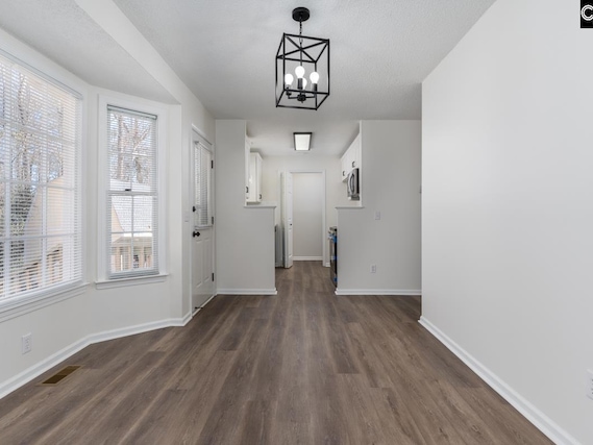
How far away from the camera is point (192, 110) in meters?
3.43

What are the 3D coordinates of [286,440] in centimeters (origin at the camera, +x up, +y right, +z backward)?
(-106, -5, -149)

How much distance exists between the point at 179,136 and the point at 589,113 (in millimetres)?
3085

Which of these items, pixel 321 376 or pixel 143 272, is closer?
pixel 321 376

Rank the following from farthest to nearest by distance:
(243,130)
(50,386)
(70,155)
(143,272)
(243,130)
(143,272)
(70,155)
(50,386)

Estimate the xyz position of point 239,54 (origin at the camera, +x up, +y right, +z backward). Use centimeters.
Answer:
(144, -49, -263)

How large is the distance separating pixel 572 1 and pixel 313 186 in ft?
20.9

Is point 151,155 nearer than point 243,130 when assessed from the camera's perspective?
Yes

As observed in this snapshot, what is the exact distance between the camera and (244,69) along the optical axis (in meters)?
2.88

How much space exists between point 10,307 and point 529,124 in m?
3.26

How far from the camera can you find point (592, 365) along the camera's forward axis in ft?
4.27

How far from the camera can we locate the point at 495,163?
6.42ft

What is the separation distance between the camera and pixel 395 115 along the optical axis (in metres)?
4.10

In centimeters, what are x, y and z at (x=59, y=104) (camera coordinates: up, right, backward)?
(91, -182, -237)

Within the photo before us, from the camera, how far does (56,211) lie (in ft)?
7.78

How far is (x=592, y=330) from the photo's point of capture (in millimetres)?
1301

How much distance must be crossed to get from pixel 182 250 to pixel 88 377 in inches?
53.2

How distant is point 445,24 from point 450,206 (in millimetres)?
1379

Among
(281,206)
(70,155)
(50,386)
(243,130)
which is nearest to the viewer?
(50,386)

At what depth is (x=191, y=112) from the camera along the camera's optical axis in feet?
11.1

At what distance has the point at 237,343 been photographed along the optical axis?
2677mm

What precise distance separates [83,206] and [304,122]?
2.92 meters

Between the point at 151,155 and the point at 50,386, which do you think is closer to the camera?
the point at 50,386
